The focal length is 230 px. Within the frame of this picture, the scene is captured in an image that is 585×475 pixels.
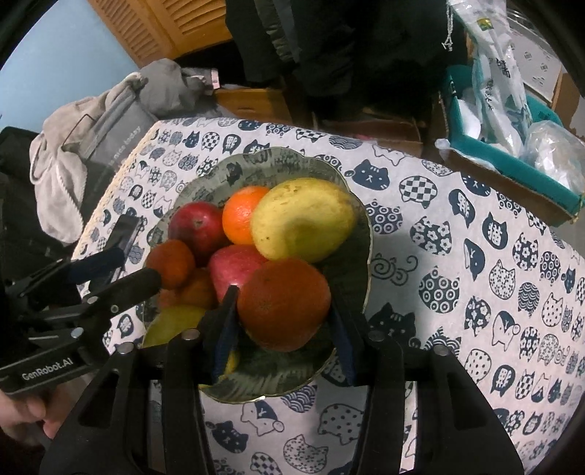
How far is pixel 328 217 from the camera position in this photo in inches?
5.67

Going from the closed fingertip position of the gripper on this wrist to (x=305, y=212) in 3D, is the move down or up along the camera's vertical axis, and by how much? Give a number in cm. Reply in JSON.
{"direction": "up", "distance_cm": 5.2}

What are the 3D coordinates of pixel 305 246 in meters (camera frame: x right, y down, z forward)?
(0.015, 0.006, 0.146)

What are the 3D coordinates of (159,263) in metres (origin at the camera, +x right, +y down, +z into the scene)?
(-0.096, 0.021, 0.156)

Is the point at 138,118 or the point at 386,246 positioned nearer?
the point at 386,246

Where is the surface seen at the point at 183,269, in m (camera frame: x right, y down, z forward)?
(-0.078, 0.026, 0.164)

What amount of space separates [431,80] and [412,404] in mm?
521

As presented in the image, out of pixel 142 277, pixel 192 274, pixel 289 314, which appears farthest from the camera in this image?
pixel 192 274

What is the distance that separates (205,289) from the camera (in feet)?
0.58

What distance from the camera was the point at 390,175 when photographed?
20.7cm

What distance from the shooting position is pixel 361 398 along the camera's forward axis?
0.13 m

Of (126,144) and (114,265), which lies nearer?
(114,265)

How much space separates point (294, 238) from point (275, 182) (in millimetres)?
140

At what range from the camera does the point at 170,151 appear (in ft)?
1.20

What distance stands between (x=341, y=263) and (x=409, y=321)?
0.246 feet

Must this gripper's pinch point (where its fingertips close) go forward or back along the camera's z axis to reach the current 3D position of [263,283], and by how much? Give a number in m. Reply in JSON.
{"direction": "back", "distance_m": 0.032}

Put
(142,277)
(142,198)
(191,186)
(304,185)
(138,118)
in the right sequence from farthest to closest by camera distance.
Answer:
(138,118), (142,198), (191,186), (304,185), (142,277)

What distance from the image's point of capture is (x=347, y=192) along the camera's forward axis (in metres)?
0.16

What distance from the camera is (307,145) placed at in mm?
254

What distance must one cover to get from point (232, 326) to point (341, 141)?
8.97 inches

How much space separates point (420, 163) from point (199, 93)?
0.76 metres

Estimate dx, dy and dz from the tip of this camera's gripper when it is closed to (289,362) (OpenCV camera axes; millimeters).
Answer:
(4, 71, 43)

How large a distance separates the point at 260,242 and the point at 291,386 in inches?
4.11

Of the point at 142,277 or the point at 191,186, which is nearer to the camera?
the point at 142,277

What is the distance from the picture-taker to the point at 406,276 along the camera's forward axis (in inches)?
6.37

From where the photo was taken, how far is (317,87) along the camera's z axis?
0.38 meters

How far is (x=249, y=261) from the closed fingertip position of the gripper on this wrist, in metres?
0.05
